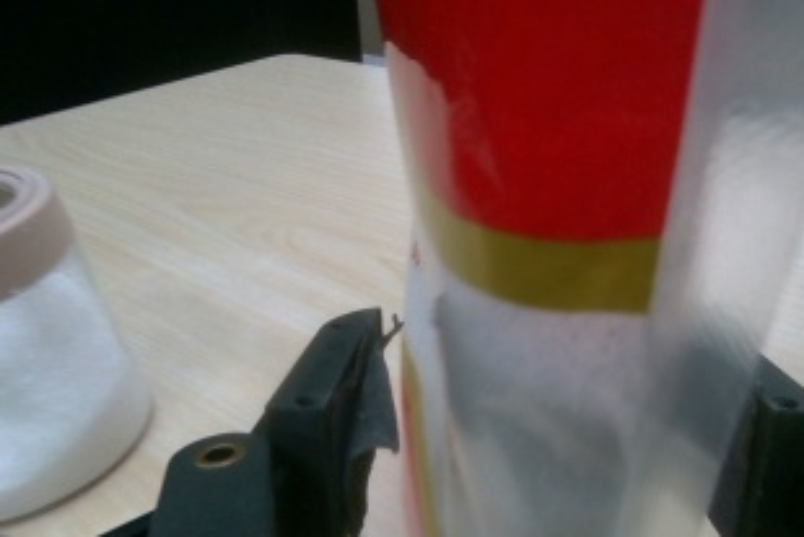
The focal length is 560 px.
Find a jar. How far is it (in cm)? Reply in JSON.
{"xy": [6, 377], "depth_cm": 15.9}
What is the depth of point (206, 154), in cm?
43.5
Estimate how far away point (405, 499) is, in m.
0.183
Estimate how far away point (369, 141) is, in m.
0.442
